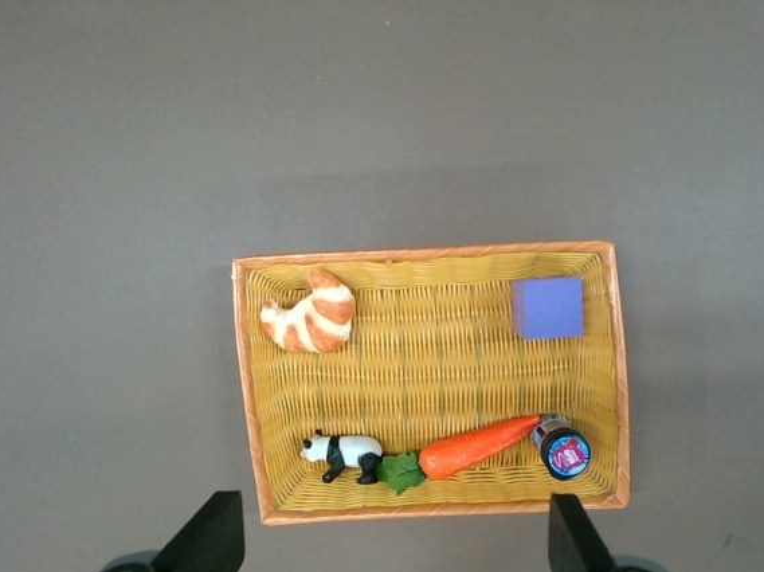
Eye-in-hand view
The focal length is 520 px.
which direction should the robot hand go, and how much, to face the purple cube near 548,302 straight on
In centimetres, please. Count right and up as positive.
(+13.3, +5.5)

Depth to the croissant near 318,325, please. In centimetres, please.
54.9

The croissant near 318,325 is on the left or the right of the end effector?
left

